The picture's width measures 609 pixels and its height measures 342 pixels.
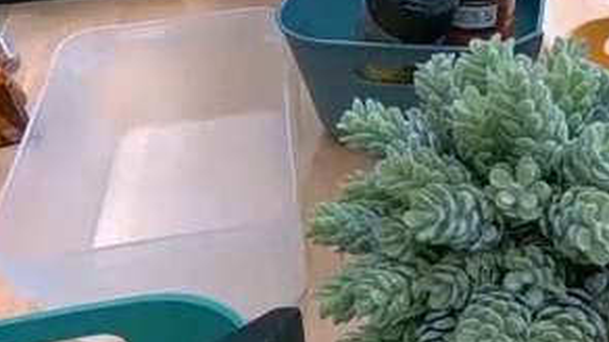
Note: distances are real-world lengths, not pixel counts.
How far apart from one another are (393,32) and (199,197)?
0.14 meters

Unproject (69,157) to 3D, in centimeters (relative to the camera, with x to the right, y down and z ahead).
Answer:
(-11.8, -0.6, 38.3)

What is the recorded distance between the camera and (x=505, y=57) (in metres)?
0.20

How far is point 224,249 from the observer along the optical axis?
285 millimetres

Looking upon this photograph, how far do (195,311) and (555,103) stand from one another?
13.5 centimetres

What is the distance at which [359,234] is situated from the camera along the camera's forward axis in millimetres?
225

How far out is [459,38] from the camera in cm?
34.3

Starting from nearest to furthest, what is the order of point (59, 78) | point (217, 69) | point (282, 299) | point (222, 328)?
point (222, 328)
point (282, 299)
point (59, 78)
point (217, 69)

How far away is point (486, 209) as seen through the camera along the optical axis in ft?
0.61

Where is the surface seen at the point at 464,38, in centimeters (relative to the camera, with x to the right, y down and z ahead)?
(8.2, -6.8, 34.4)

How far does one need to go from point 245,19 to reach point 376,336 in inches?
10.21

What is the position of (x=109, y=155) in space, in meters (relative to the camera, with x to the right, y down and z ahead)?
(-0.112, -0.008, 0.434)

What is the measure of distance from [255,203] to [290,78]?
0.260ft

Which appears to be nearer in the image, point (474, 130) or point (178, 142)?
point (474, 130)

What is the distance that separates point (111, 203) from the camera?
1.330ft

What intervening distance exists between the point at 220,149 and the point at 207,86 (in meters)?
0.04

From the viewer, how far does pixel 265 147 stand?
0.42 metres

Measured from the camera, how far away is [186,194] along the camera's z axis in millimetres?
401

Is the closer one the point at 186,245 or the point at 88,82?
the point at 186,245

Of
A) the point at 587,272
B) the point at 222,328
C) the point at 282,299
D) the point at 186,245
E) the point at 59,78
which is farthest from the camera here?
the point at 59,78

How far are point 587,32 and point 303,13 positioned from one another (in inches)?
6.38

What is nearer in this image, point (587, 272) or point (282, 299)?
point (587, 272)

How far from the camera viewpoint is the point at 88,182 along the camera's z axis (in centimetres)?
39.7
